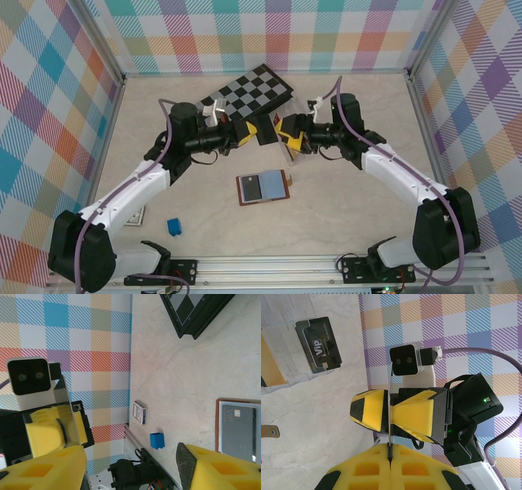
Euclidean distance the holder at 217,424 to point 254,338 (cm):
15
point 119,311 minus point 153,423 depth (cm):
17
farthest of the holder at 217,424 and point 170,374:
point 170,374
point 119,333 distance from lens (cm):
72
